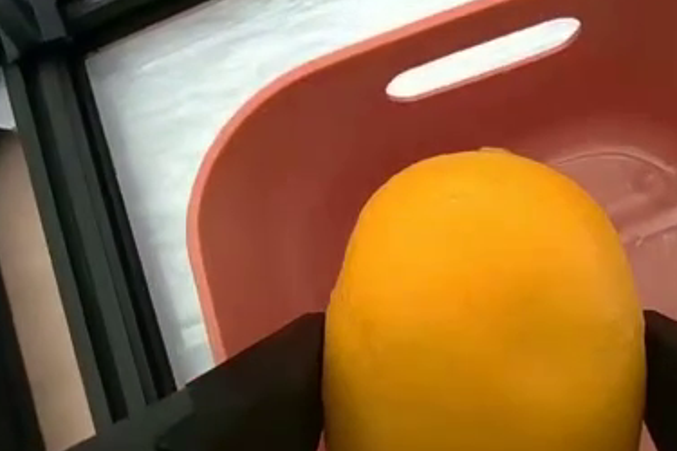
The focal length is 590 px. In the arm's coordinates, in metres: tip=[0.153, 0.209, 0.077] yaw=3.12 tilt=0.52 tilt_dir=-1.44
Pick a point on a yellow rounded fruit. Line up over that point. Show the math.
Yellow rounded fruit: at (486, 356)
Going straight down, the gripper lands at: (476, 347)
Gap right in the image ≈ 0.002 m
Gap up in the image ≈ -0.002 m
Image right, in the arm's axes = (cos(yaw), sin(yaw)) = (cos(3.12), sin(3.12)) = (-1.000, 0.022)
Image up, in the arm's axes = (-sin(yaw), cos(yaw)) = (-0.022, -1.000)
Move = gap right · image right + gap up · image up = 0.002 · (-1.000, 0.022) + (-0.002) · (-0.022, -1.000) = (-0.002, 0.002) m
New position = tip + move = (0.153, 0.209) + (-0.002, 0.002) = (0.151, 0.211) m
Distance to move = √((-0.002)² + 0.002²) = 0.003 m
Lined up already (within 0.02 m)? 0.003 < 0.02, so yes
